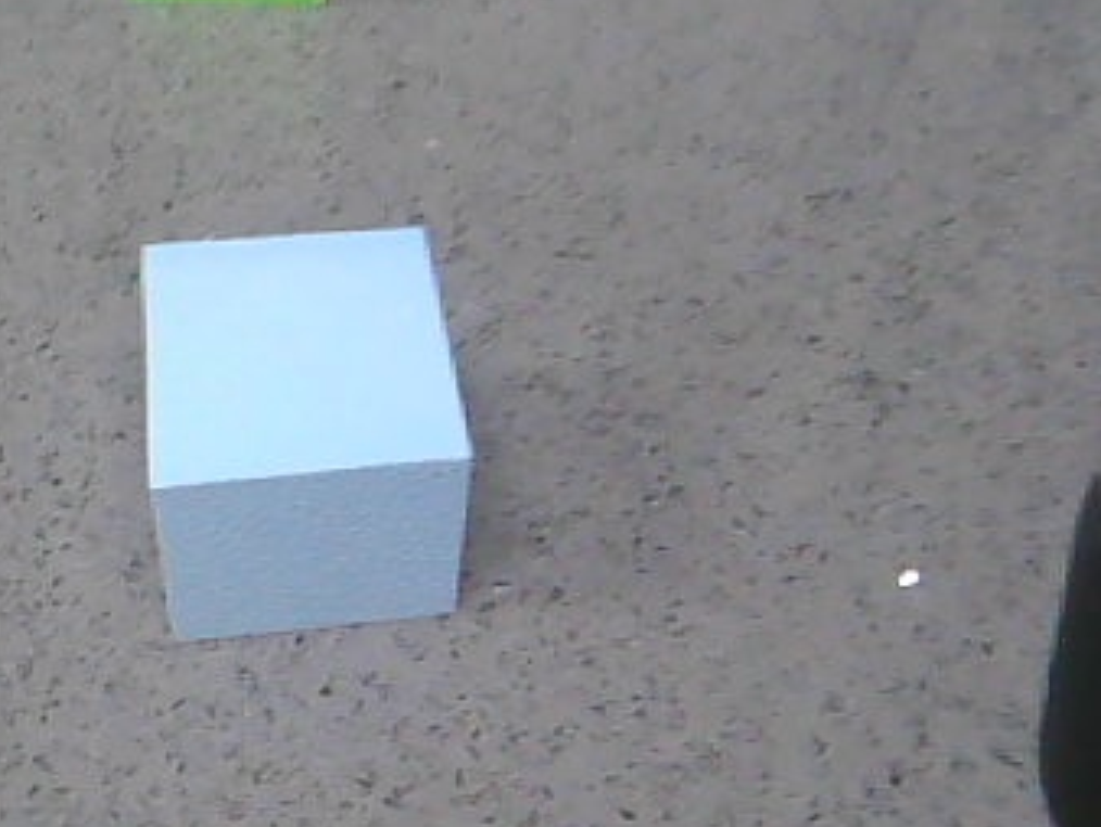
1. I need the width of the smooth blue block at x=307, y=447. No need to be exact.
The smooth blue block at x=307, y=447: about 6 cm.
